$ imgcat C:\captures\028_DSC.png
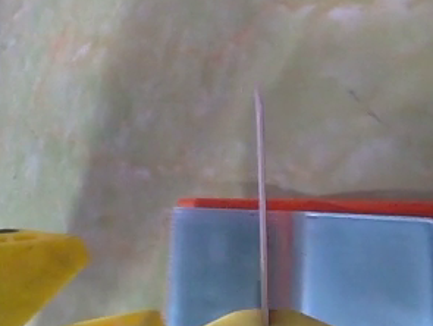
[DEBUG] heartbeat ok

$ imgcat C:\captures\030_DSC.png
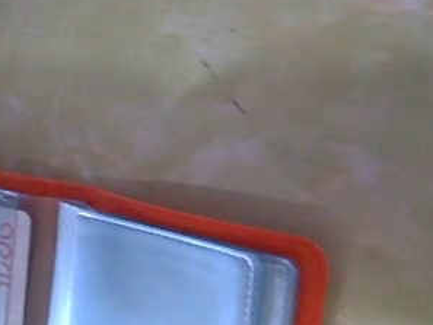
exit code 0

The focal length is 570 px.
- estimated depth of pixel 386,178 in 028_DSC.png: 7.3 inches
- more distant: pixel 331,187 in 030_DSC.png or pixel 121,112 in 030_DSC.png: pixel 121,112 in 030_DSC.png
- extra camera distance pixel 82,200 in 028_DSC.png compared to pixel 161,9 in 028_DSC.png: 2.5 inches
